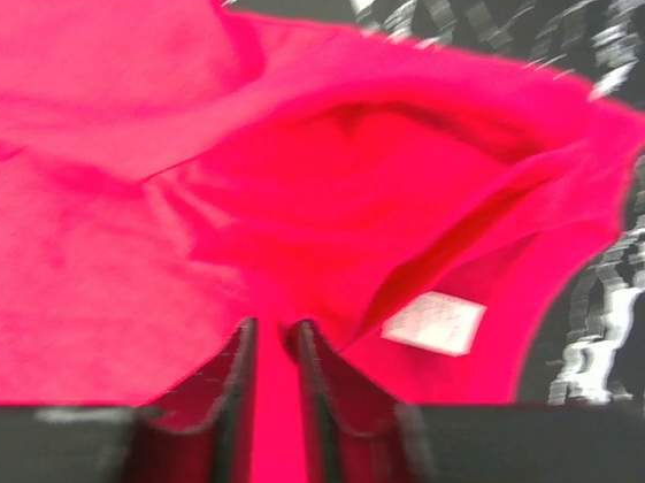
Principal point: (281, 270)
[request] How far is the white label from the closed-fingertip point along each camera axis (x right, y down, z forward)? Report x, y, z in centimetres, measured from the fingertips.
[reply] 7.2, 0.5, 5.7
